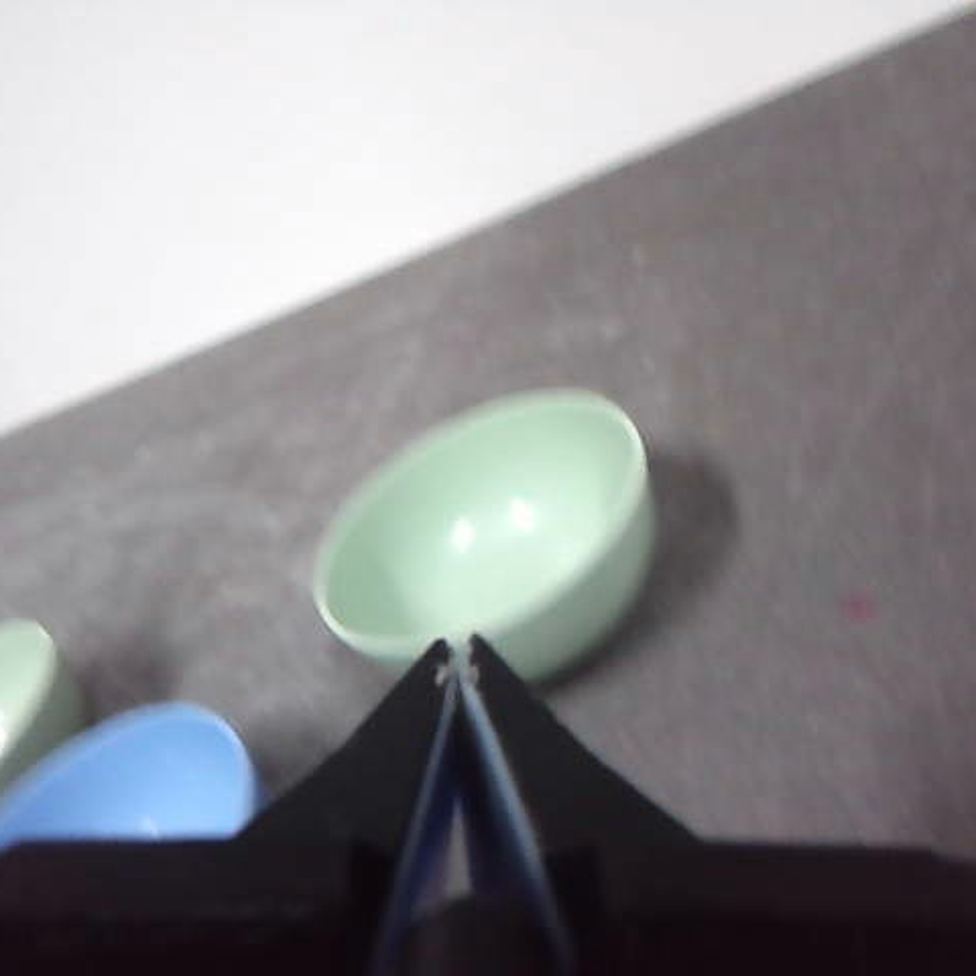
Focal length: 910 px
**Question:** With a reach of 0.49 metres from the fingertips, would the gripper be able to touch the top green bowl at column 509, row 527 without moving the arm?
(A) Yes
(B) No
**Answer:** A

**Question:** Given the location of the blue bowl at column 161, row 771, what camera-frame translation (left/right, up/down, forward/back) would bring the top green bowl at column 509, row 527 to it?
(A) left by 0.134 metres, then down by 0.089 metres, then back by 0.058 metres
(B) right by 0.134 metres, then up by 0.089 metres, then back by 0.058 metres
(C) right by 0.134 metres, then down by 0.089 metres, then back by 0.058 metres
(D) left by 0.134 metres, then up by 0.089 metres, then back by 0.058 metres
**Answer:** A

